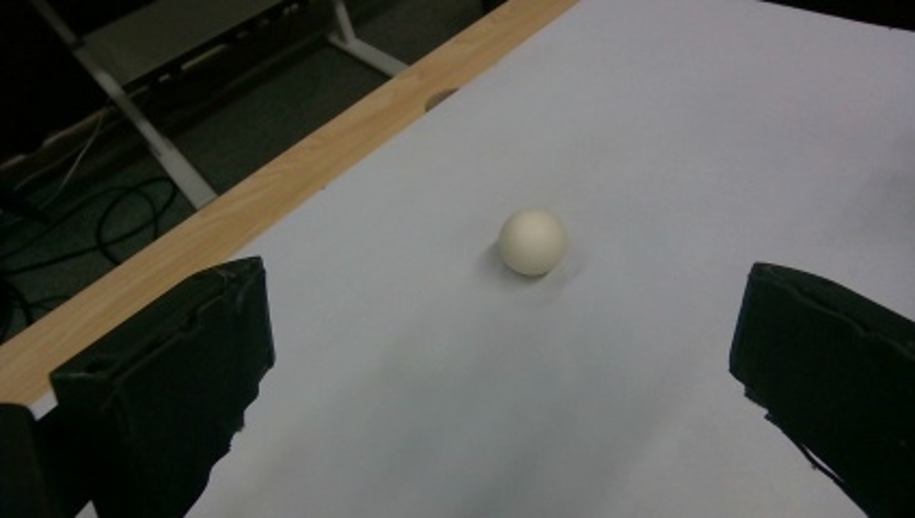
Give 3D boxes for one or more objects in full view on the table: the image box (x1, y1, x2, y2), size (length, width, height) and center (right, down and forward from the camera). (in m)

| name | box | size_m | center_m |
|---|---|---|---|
| white ball | [499, 209, 568, 276] | [0.040, 0.027, 0.037] | [0.045, -0.005, 0.279] |

